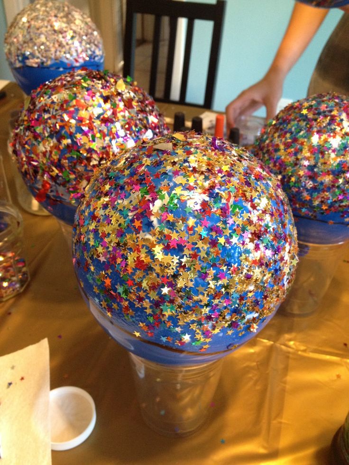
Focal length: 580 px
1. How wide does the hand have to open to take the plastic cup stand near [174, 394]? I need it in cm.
7.8
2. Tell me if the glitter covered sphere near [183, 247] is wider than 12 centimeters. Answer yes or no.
Yes.
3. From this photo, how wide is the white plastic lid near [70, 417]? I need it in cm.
6.4
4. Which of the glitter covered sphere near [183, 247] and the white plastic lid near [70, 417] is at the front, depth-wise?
glitter covered sphere
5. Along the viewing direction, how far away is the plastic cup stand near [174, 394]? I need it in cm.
61.1
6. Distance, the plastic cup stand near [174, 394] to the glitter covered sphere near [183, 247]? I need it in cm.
23.1
